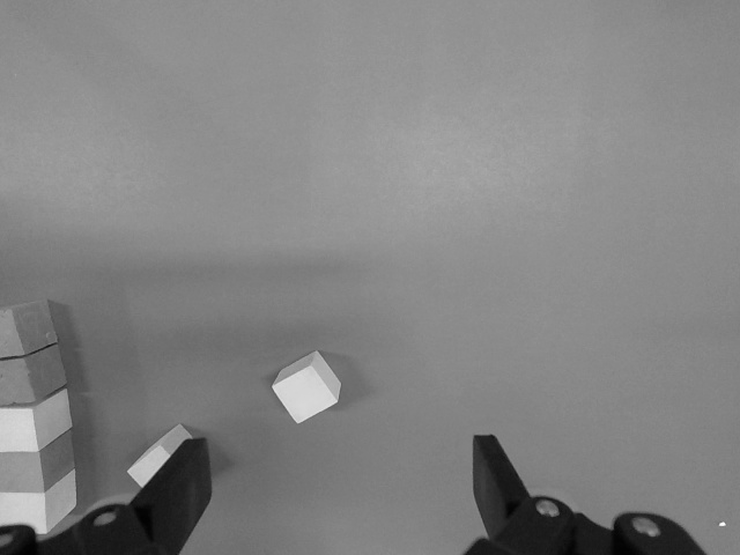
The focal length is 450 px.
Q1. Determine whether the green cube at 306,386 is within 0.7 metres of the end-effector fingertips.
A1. yes

